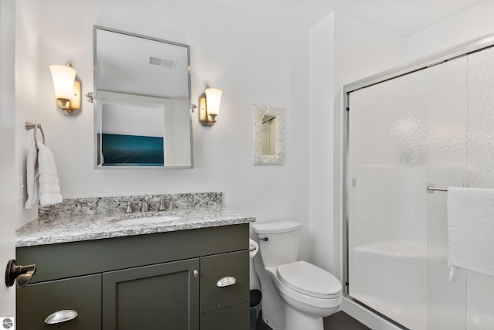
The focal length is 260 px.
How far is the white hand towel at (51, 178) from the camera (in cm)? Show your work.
Edge pixels: (39, 142), (51, 205)
Real span ≈ 33.6 cm
Apparent span = √((51 − 39)² + (205 − 142)²) = 64 px
Depth = focal length × real span ÷ apparent span = 260 × 33.6 ÷ 64 = 136.5 cm
